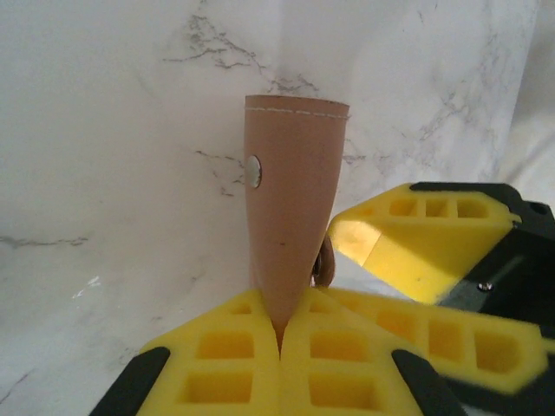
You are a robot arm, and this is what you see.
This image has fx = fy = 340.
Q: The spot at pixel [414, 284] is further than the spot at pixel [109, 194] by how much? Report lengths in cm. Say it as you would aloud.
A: five centimetres
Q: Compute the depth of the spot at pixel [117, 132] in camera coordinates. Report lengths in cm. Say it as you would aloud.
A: nine centimetres
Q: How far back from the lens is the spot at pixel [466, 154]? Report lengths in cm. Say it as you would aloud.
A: thirty-six centimetres
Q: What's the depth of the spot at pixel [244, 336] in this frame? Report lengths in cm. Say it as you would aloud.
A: seven centimetres
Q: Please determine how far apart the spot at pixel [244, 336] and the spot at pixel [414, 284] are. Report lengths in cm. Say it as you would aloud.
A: ten centimetres
